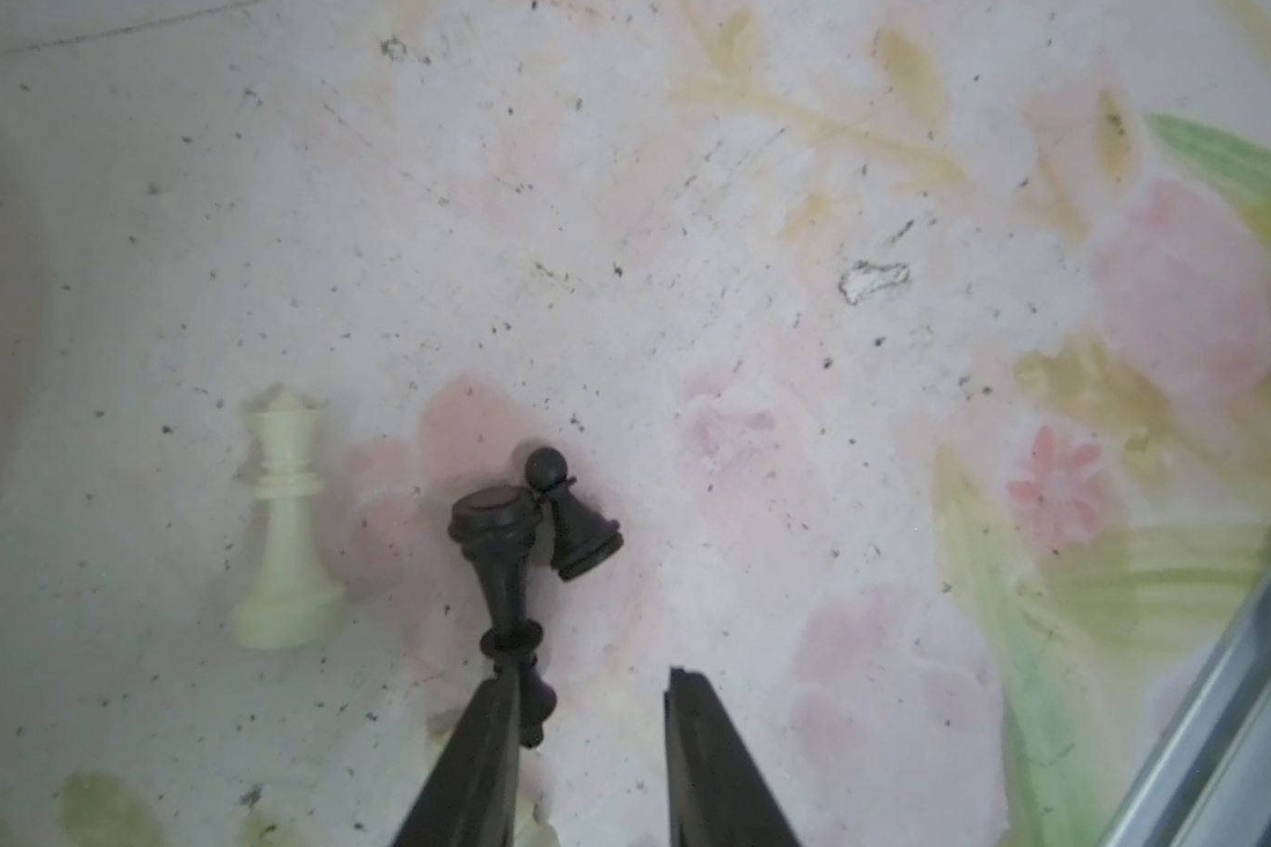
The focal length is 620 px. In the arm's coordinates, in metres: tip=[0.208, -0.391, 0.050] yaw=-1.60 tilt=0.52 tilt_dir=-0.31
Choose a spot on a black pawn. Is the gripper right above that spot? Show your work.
Black pawn: pixel (579, 528)
Spot straight below the gripper: (566, 619)
Error right in the picture ≈ 0.001 m
Error up in the picture ≈ 0.021 m
Picture right, in the arm's axes = (cos(yaw), sin(yaw)) = (cos(-1.60), sin(-1.60)) = (-0.029, -1.000)
Picture up, in the arm's axes = (-sin(yaw), cos(yaw)) = (1.000, -0.029)
Move = error right · picture right + error up · picture up = 0.001 · (-0.029, -1.000) + 0.021 · (1.000, -0.029) = (0.021, -0.002) m
Goal = tip + move = (0.208, -0.391) + (0.021, -0.002) = (0.229, -0.393) m
Distance to move = √(0.021² + (-0.002)²) = 0.021 m
Lined up (within 0.02 m)? 0.021 ≥ 0.02, so no
